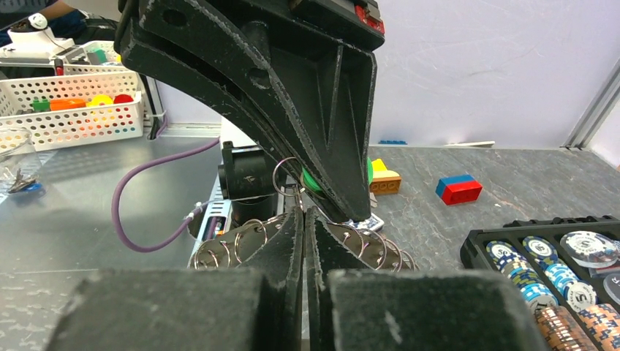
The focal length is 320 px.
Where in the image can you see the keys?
(234, 245)

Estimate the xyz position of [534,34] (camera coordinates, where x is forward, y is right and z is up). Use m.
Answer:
(0.636, 0.458, 0.290)

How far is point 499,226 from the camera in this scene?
0.52 metres

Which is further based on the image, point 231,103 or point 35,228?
point 35,228

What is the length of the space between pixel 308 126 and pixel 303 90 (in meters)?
0.02

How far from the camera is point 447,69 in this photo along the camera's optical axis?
67.9 cm

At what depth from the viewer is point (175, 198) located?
0.55 meters

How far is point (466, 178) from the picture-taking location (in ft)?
1.86

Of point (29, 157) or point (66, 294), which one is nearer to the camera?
point (66, 294)

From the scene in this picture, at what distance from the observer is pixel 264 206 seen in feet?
1.49

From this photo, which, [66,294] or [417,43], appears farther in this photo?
[417,43]

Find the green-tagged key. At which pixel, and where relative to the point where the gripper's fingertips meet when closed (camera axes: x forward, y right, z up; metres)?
(311, 180), offset (-0.008, 0.003, 0.015)

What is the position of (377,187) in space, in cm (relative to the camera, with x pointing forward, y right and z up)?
(56.8, 12.4, -2.0)

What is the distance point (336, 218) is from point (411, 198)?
453 millimetres

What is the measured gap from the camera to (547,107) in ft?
2.42

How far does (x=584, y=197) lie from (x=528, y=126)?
24.0 centimetres

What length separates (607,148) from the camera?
28.40 inches

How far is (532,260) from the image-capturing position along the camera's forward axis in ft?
1.31

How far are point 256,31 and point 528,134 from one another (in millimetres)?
877
